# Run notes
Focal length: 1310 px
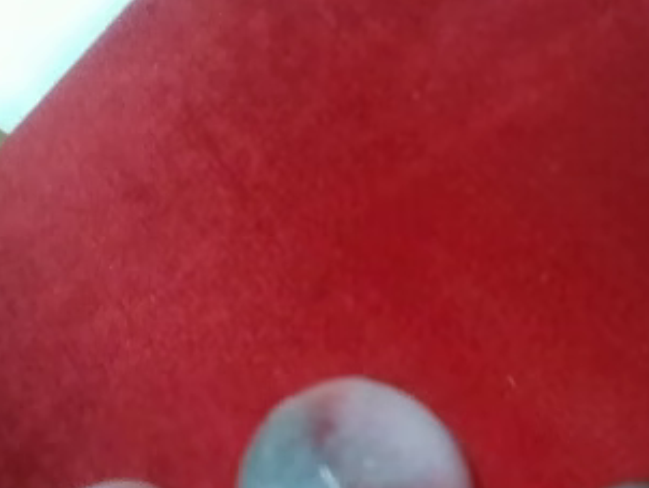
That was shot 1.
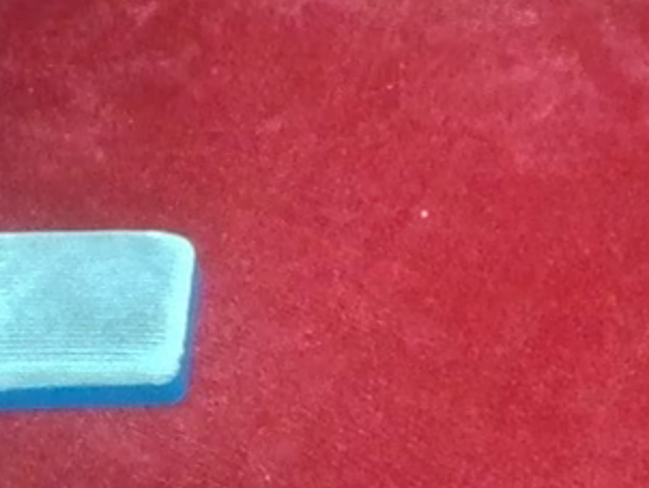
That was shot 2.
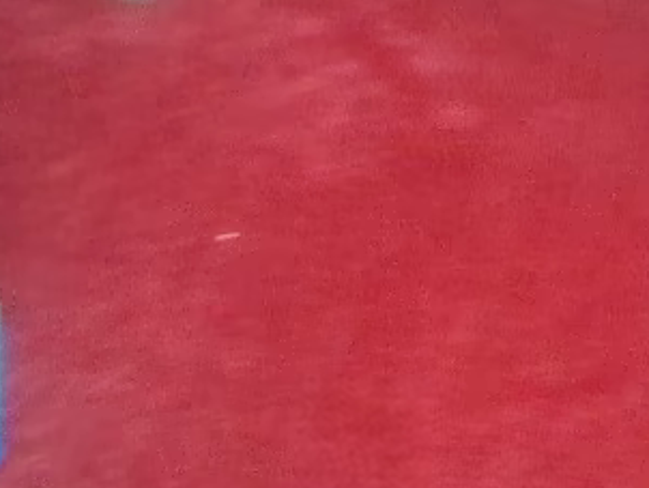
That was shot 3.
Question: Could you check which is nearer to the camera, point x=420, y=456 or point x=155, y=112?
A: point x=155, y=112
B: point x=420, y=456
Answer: B: point x=420, y=456

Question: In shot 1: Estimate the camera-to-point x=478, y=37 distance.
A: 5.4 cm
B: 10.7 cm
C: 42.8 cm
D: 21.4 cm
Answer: C: 42.8 cm

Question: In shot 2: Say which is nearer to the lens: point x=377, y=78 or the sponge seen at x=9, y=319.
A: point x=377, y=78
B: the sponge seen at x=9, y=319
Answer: B: the sponge seen at x=9, y=319

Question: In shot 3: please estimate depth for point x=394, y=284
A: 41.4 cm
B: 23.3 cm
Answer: A: 41.4 cm

